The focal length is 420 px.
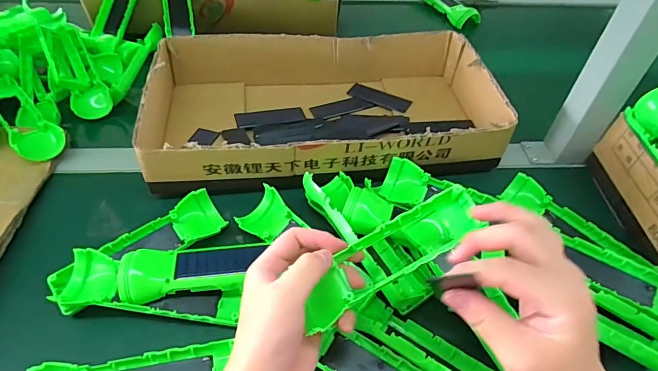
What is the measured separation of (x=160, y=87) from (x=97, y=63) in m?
0.186

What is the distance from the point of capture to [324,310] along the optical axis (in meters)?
0.315

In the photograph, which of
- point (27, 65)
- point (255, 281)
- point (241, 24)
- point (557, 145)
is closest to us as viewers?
point (255, 281)

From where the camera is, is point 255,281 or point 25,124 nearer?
point 255,281

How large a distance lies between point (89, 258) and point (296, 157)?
218 millimetres

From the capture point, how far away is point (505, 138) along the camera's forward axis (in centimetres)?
47.0

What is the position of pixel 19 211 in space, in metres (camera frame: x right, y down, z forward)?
(-0.324, 0.027, 0.435)

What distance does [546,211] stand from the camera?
18.14 inches

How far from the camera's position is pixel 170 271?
1.219 feet

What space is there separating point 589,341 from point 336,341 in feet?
0.625

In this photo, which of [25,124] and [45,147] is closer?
[45,147]

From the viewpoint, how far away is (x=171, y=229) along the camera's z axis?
0.431 meters

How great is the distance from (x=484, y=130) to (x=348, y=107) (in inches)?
7.88

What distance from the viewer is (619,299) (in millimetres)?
371

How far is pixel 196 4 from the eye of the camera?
2.177 ft

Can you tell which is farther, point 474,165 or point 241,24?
point 241,24

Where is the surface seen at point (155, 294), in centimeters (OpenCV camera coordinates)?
(-15.3, 9.6, 36.5)

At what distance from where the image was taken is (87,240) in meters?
0.432

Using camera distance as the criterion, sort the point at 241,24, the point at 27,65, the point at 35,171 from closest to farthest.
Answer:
the point at 35,171 → the point at 27,65 → the point at 241,24

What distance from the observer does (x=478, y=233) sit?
0.916 feet

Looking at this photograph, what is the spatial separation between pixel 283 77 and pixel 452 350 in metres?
0.429

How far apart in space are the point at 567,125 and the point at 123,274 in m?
0.508

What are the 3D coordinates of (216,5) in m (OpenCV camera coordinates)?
(-0.181, -0.288, 0.667)
